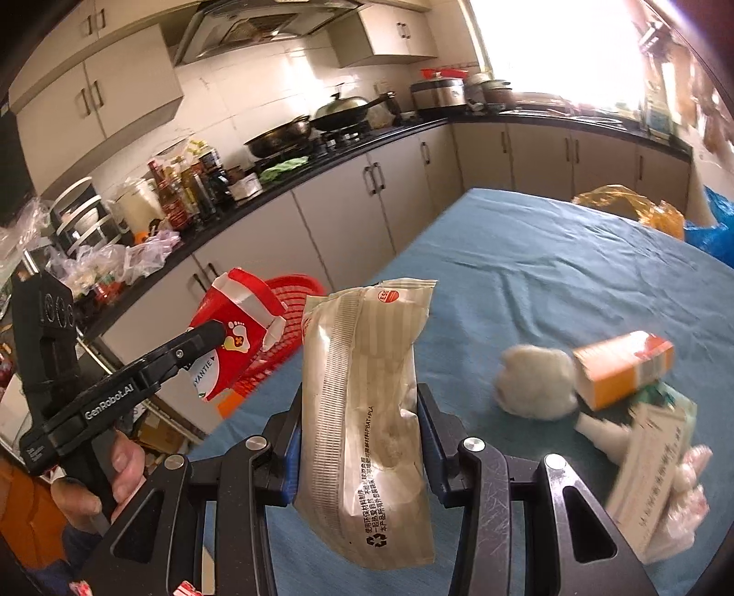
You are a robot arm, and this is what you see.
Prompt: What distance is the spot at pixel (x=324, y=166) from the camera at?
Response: That's 90.9 centimetres.

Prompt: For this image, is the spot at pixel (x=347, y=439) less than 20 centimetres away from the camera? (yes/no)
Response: yes

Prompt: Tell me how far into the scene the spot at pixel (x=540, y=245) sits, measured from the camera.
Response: Its depth is about 32.7 centimetres.

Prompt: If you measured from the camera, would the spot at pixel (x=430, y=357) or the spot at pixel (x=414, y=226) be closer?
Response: Should be the spot at pixel (x=430, y=357).

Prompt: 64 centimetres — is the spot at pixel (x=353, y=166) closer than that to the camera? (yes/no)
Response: no

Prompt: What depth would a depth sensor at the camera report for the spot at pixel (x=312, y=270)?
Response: I'd say 104.9 centimetres.

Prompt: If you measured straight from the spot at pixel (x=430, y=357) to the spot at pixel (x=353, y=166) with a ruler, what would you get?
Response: roughly 98.5 centimetres

